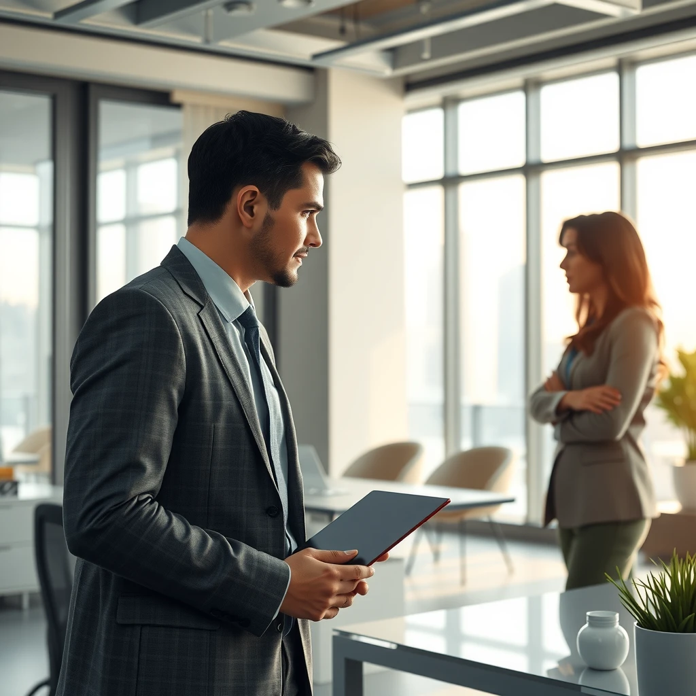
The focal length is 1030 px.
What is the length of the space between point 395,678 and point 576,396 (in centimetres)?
204

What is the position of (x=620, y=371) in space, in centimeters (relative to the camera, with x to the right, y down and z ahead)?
(86, 7, 326)

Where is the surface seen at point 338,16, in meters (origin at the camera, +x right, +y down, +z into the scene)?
(-0.08, -2.64, 8.21)

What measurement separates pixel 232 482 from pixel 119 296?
309 mm

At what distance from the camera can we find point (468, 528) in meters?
8.80

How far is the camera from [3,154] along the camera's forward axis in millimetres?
6977

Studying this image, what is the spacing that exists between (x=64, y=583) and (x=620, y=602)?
5.61 ft

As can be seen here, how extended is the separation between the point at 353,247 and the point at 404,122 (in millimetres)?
1781

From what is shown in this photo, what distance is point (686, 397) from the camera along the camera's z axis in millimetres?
7113

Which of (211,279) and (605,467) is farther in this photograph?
(605,467)

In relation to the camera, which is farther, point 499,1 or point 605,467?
point 499,1

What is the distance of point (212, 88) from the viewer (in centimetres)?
774

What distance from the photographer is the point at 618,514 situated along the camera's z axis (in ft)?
10.1

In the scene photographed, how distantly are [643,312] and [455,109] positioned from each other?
6.12 metres

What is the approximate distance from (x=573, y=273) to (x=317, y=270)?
16.5 ft

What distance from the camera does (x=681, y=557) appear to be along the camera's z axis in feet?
21.8

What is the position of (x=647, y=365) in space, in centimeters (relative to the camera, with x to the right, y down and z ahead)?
(95, 5, 327)

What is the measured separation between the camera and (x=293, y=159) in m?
1.62

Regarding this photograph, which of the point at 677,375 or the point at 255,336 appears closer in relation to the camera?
the point at 255,336

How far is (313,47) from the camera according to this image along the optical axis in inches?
275

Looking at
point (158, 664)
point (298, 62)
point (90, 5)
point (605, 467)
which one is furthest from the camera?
point (298, 62)

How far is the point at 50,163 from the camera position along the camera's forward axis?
7.26 m

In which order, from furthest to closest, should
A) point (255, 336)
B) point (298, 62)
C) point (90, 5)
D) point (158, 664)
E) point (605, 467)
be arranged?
1. point (298, 62)
2. point (90, 5)
3. point (605, 467)
4. point (255, 336)
5. point (158, 664)
